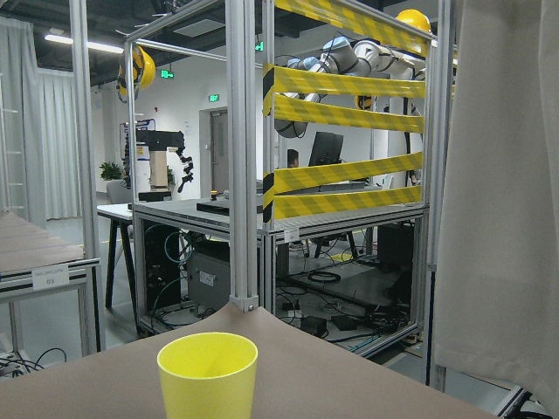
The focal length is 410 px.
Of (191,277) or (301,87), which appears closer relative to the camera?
(301,87)

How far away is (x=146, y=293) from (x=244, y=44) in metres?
2.133

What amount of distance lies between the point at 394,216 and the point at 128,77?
5.302 ft

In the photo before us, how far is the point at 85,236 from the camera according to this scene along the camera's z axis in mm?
1060

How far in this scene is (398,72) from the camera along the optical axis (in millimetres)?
2190

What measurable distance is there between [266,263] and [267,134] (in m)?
0.466

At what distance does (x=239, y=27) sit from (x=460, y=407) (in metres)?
0.523

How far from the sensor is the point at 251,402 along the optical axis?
0.323 m

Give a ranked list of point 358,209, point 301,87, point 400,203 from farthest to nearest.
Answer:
point 400,203, point 358,209, point 301,87

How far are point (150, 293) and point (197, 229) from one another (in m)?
0.865

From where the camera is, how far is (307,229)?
5.292 feet

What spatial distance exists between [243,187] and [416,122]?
5.935 ft

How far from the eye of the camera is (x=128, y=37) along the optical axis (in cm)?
217.9

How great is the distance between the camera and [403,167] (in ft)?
6.876

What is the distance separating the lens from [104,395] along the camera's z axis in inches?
16.17

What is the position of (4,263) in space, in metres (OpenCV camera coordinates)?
(-0.684, 0.130, 1.006)

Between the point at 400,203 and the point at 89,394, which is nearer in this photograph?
the point at 89,394

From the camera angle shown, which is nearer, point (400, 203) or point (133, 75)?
point (400, 203)

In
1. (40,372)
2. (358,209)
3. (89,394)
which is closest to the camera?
(89,394)

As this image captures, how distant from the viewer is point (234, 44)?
0.558 m

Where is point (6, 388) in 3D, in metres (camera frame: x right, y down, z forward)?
(-0.284, 0.185, 0.418)

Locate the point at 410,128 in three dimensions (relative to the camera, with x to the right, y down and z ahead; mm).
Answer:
(692, -435, 2136)

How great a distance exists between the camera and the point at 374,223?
188.5 centimetres
